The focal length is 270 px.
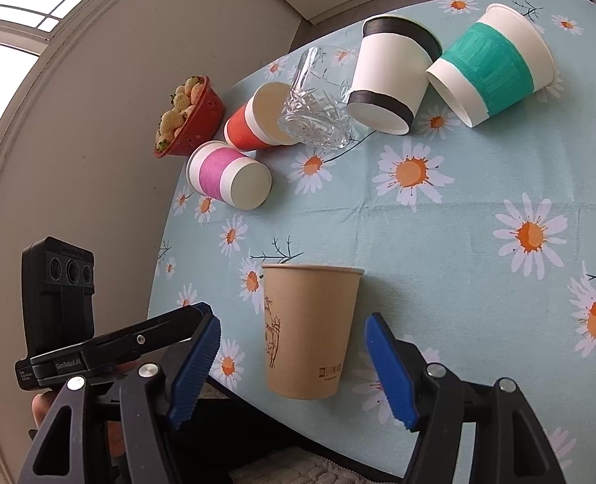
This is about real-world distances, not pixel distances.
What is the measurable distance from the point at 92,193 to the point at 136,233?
0.18m

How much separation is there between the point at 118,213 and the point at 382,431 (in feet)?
2.58

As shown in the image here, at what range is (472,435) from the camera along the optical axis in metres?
0.11

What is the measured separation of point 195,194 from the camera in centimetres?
43.5

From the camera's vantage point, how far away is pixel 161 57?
667 millimetres

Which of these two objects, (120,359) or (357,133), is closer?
(120,359)

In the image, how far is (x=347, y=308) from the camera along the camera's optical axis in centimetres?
15.9

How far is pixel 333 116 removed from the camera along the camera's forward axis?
0.20 metres

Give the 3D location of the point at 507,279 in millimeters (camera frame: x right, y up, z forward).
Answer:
(131, -22, 127)

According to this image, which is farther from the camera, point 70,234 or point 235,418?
point 70,234

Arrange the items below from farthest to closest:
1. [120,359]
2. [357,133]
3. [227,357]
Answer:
[227,357]
[357,133]
[120,359]

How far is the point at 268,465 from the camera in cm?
36.8

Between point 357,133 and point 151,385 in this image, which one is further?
point 357,133

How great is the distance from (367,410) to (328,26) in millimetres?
1607

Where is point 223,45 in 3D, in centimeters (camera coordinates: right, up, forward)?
(-29.8, 81.1, 84.6)

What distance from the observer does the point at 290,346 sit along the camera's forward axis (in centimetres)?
15.2

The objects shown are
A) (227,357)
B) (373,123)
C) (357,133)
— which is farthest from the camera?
(227,357)

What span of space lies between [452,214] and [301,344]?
0.436 feet

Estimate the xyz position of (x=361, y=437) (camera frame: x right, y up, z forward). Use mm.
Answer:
(49, -144, 155)

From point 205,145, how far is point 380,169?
0.710 feet

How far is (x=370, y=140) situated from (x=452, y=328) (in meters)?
0.17

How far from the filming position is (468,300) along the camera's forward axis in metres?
0.14

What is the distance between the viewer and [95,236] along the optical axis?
1.927ft
